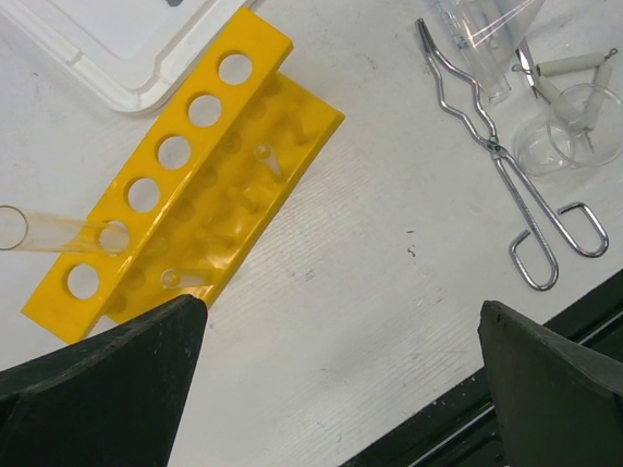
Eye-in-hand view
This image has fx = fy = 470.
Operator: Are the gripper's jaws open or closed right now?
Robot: They're open.
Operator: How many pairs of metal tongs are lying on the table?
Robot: Just one pair.
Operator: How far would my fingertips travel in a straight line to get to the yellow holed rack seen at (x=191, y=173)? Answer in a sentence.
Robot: The gap from the gripper tips to the yellow holed rack seen at (x=191, y=173) is around 7 inches.
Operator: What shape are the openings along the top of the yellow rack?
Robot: They are round.
